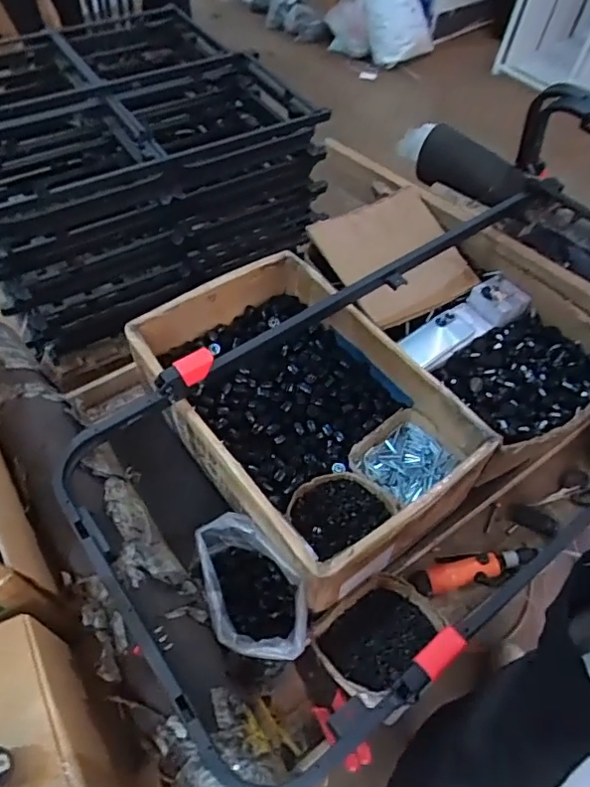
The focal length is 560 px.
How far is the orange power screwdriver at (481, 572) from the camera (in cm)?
89.7
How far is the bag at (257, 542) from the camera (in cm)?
76.8
